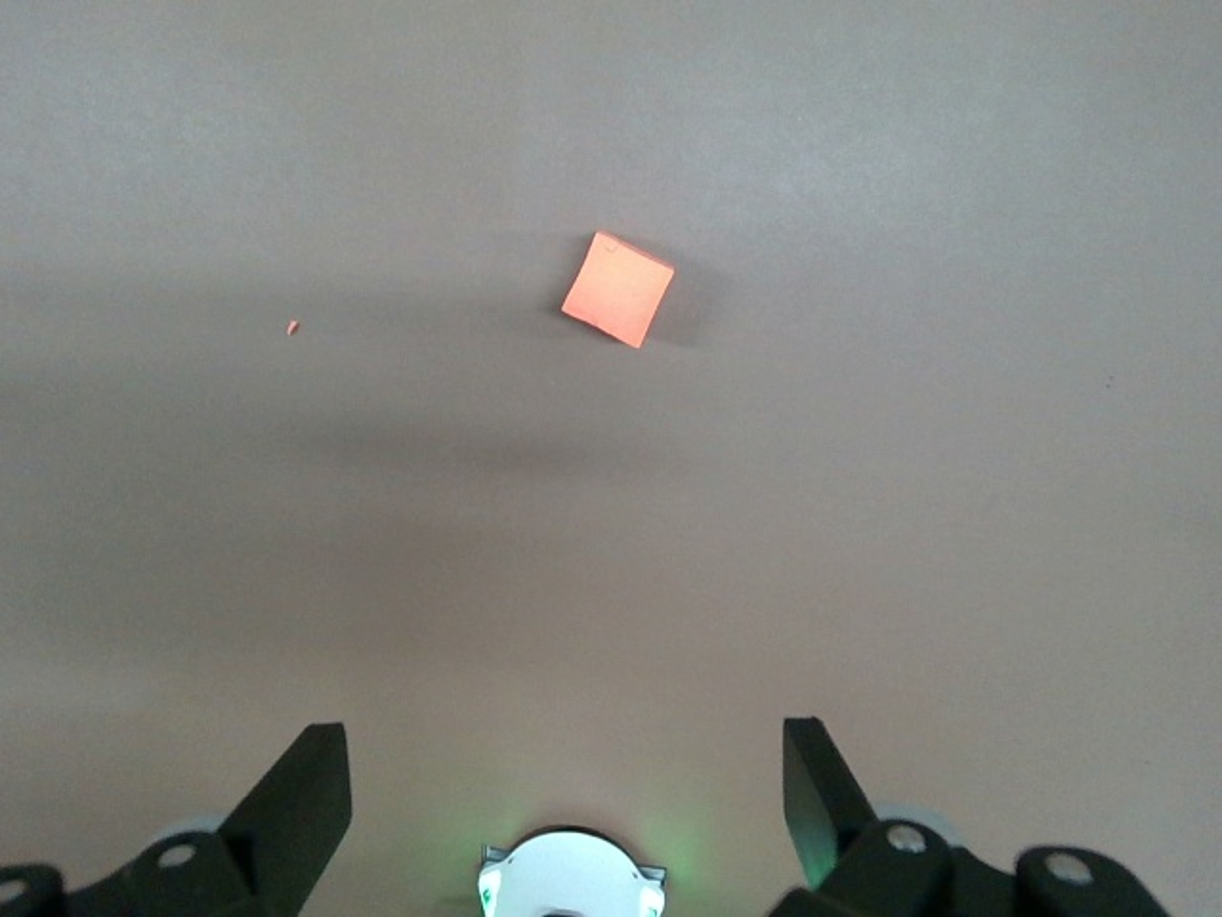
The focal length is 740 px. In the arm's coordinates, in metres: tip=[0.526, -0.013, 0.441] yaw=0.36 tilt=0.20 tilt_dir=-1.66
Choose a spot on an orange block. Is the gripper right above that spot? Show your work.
Orange block: at (617, 291)
Spot straight below the gripper: (644, 373)
Error right in the image ≈ -0.018 m
Error up in the image ≈ 0.067 m
Image right, in the arm's axes = (cos(yaw), sin(yaw)) = (cos(0.36), sin(0.36)) = (0.936, 0.352)
Image up, in the arm's axes = (-sin(yaw), cos(yaw)) = (-0.352, 0.936)
Move = error right × image right + error up × image up = -0.018 × (0.936, 0.352) + 0.067 × (-0.352, 0.936) = (-0.040, 0.056) m
New position = tip + move = (0.526, -0.013) + (-0.040, 0.056) = (0.486, 0.043) m
Length of the move = √((-0.040)² + 0.056²) = 0.069 m
Lined up (within 0.02 m)? 0.069 ≥ 0.02, so no
